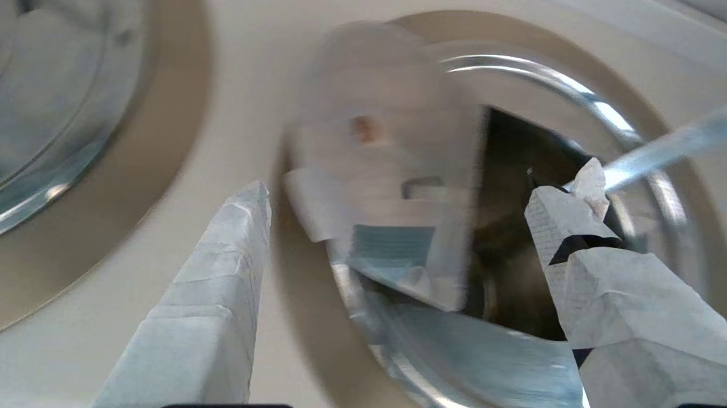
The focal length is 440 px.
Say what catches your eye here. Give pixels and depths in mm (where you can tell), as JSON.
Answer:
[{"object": "dark countertop well", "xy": [512, 236], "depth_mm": 259}, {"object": "stainless lid", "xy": [391, 141]}, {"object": "straight utensil handle", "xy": [695, 135]}]

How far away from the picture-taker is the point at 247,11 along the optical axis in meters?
0.255

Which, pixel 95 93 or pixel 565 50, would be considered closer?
pixel 95 93

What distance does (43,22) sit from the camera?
216 millimetres

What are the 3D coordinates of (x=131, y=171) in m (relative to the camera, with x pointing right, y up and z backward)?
(-0.110, 0.015, -0.207)

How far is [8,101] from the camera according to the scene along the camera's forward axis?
0.202 metres

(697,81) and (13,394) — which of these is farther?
(697,81)

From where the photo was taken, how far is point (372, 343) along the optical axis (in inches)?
8.10

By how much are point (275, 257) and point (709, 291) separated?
285 millimetres

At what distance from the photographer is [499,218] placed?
0.260 metres

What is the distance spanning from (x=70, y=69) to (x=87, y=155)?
46 millimetres

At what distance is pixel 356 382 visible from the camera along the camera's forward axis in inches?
8.10

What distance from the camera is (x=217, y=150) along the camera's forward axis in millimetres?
223

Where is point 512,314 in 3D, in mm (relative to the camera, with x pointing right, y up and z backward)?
(85, -63, -246)

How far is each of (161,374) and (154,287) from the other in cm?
14.3

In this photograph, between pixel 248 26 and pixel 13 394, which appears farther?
pixel 248 26

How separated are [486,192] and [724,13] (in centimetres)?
27.3

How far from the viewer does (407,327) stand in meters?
0.215
